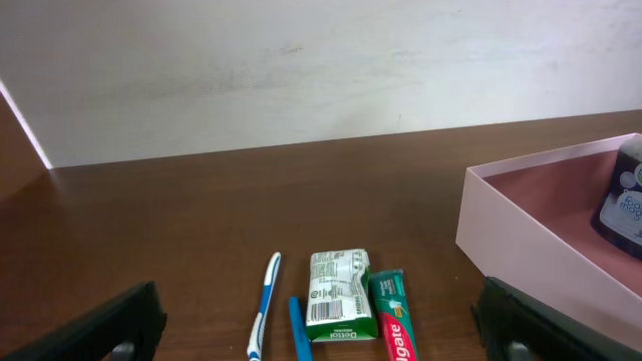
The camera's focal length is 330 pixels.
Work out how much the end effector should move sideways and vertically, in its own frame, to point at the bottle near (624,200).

Right 28 centimetres, down 8 centimetres.

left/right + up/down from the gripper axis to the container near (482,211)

Right 14 centimetres, down 8 centimetres.

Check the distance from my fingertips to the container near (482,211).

24 centimetres.

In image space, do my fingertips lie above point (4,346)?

Yes.

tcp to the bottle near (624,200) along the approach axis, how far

19 centimetres.

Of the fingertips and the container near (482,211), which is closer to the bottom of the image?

The fingertips.

